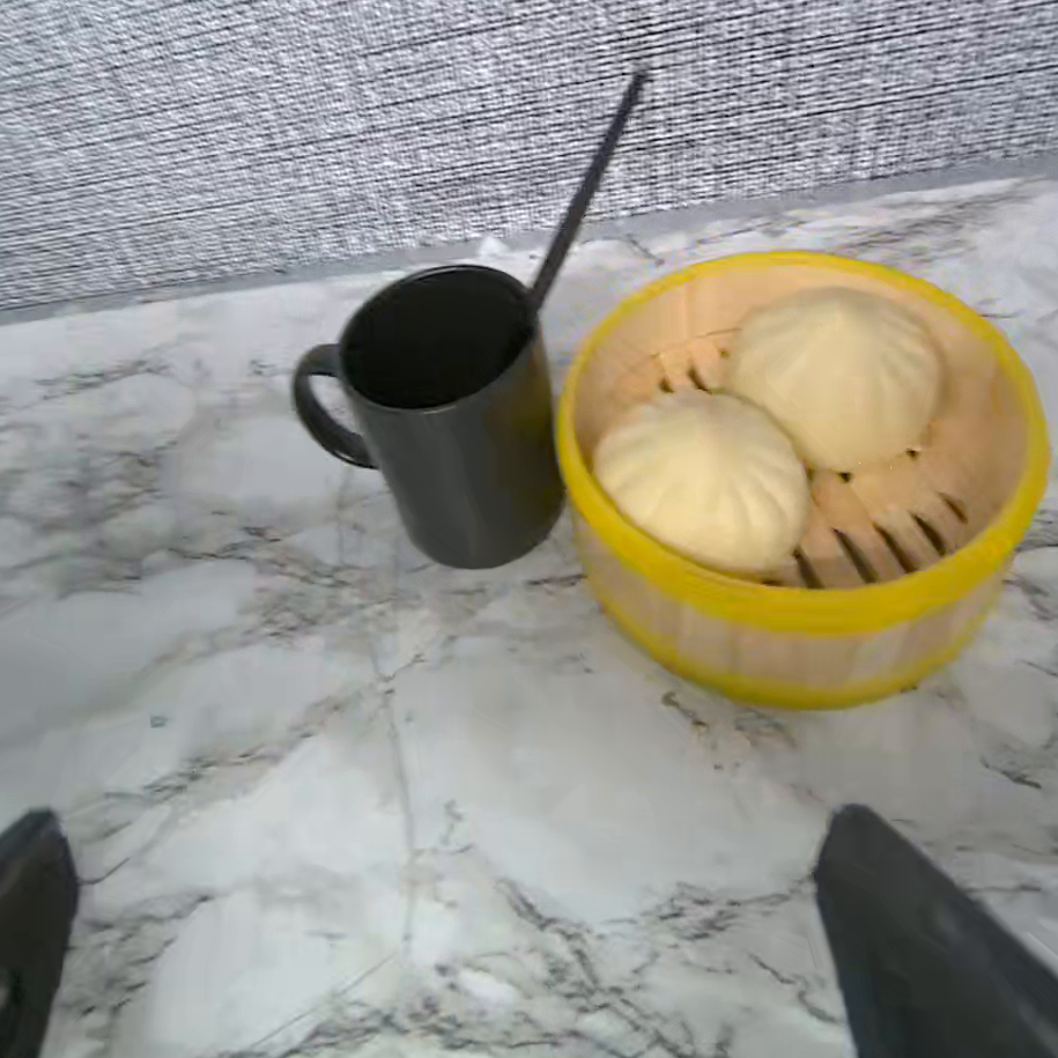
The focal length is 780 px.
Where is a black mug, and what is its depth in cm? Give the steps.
Pixel: (439, 367)
Endpoints: (366, 301), (554, 521)
Size in the image = √((554 − 366)² + (521 − 301)²) = 289 px
Physical size ≈ 11.9 cm
Distance from the camera = focal length × physical size ÷ size in the image = 780 × 11.9 ÷ 289 = 32.1 cm
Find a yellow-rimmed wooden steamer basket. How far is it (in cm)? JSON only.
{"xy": [840, 631], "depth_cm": 23.5}
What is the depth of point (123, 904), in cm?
28.9
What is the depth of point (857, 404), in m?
0.28
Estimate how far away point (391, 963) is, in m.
0.26
